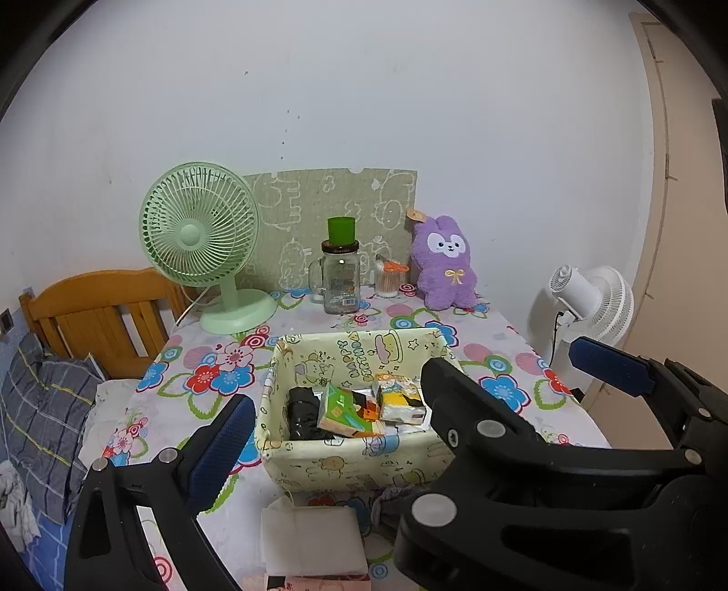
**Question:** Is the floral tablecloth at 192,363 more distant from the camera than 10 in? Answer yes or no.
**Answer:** Yes.

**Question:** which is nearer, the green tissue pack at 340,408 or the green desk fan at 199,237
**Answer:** green tissue pack

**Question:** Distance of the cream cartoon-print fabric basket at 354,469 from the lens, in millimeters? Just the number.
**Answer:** 210

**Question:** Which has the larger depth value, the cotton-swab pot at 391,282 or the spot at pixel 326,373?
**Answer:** cotton-swab pot at 391,282

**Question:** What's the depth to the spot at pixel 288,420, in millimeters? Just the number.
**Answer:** 274

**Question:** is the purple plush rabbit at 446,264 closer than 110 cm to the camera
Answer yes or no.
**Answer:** Yes.

